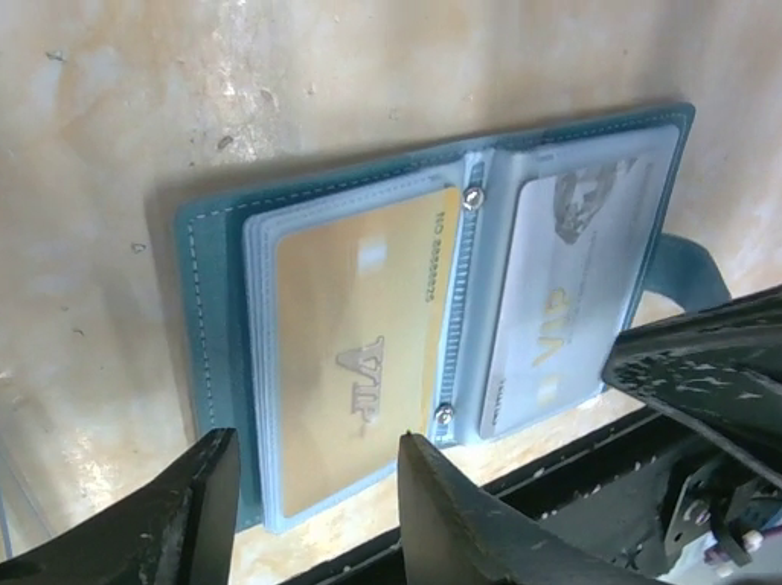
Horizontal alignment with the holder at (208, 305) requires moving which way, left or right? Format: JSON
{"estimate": "left"}
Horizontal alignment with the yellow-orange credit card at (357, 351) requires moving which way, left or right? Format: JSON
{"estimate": "right"}
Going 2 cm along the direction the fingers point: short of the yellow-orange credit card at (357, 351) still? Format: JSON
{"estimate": true}
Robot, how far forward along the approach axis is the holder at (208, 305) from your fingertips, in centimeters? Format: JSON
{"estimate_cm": 2.9}
